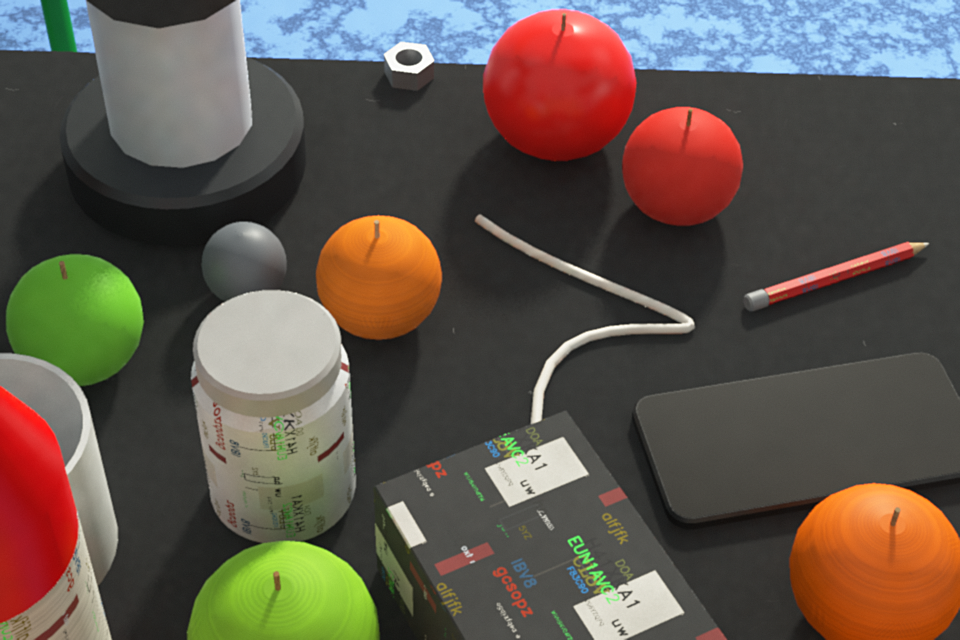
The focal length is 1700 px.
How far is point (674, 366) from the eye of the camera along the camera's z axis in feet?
2.802

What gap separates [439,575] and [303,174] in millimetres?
316

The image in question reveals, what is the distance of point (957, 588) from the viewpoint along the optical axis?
2.329 feet

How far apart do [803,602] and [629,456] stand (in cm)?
12.5

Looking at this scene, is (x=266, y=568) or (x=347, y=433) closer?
(x=266, y=568)

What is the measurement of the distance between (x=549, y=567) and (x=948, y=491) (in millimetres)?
222

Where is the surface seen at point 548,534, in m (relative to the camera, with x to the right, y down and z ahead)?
(0.028, 0.089, 0.707)

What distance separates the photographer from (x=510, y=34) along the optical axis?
92.0 centimetres

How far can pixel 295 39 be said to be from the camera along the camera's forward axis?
2.283 m

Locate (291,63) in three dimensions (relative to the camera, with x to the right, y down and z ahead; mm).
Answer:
(-112, -152, 1007)

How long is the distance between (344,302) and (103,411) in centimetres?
12.9

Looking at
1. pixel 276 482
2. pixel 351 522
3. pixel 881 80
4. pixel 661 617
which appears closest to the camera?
pixel 661 617

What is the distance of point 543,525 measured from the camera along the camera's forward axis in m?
0.710

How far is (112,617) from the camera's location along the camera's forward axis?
750 mm

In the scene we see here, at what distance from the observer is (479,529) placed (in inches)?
27.88

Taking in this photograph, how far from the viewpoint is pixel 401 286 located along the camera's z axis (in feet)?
2.702

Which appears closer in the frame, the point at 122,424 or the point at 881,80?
the point at 122,424
